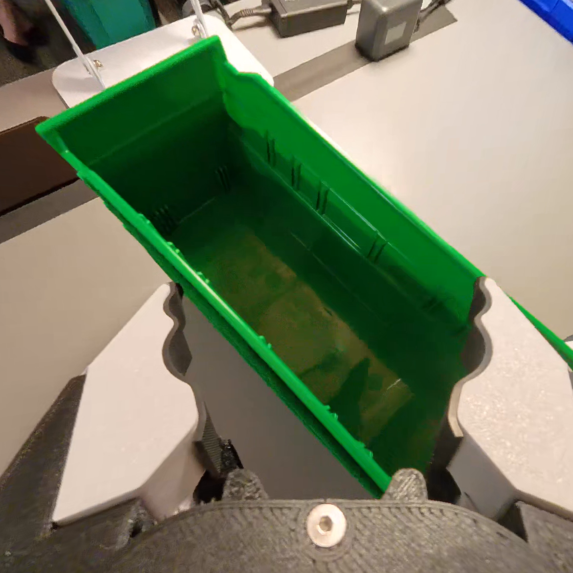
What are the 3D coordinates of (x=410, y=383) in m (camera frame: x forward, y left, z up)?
(0.218, -0.090, -0.071)

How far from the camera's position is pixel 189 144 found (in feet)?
0.761

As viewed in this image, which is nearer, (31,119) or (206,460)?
(206,460)

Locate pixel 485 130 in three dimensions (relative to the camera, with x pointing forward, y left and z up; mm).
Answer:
(414, -267, 205)

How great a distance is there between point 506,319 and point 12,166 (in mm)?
487

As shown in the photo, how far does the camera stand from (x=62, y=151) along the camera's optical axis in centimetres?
17.6

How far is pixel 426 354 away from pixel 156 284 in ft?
0.866

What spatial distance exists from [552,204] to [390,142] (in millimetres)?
216

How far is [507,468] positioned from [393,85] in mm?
506

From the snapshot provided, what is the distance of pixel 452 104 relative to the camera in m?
0.431

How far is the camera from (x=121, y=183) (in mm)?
218

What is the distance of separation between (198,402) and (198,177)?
21.3 cm

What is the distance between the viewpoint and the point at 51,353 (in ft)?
1.047

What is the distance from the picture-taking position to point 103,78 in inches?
17.11

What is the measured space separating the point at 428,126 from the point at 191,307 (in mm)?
372

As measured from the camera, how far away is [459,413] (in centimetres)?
6.6

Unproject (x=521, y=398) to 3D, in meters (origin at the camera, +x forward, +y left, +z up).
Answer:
(0.067, -0.055, -0.026)

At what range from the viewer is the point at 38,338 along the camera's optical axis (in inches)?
12.79

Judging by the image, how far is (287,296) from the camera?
0.820 feet
